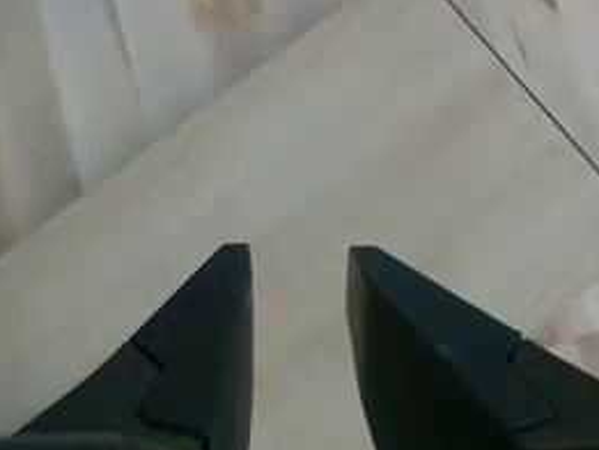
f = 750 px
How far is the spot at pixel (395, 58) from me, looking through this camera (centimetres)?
around 40.4 centimetres
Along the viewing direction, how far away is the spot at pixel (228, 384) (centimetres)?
around 7.1 centimetres
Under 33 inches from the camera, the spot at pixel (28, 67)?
yes
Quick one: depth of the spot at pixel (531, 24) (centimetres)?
around 46.1 centimetres
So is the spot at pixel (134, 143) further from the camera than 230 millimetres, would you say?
yes
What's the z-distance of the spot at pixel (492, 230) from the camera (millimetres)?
around 396 millimetres
